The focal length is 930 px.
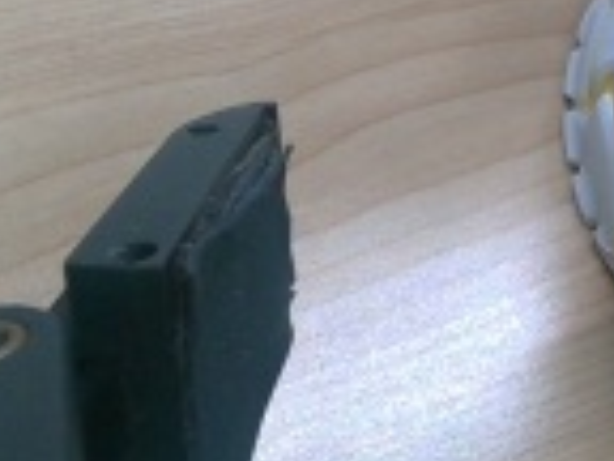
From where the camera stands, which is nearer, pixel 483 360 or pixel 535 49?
pixel 483 360

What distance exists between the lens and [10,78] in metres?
0.20

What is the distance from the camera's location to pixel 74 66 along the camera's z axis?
200mm

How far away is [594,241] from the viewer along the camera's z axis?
0.19 m

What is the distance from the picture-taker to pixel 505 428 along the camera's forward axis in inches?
6.72

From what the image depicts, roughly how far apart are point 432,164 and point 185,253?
0.13 m

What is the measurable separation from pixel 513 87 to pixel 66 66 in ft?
0.32

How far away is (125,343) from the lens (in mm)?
78

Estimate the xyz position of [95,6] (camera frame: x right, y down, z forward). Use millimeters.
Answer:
(-44, -49, 209)

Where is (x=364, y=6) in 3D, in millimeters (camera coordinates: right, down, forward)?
(14, -53, 217)

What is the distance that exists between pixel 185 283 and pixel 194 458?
0.01m

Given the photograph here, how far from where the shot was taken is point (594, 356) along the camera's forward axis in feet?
0.59

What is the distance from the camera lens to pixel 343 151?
0.646ft

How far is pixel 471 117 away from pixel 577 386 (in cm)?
6.5

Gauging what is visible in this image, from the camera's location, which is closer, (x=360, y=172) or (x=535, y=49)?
(x=360, y=172)

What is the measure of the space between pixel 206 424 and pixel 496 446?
0.10 m

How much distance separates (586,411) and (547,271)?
1.19 inches

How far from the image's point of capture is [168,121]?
0.20 metres

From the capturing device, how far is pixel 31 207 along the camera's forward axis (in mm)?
184

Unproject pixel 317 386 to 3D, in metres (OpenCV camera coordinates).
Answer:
(0.003, 0.028, 0.172)
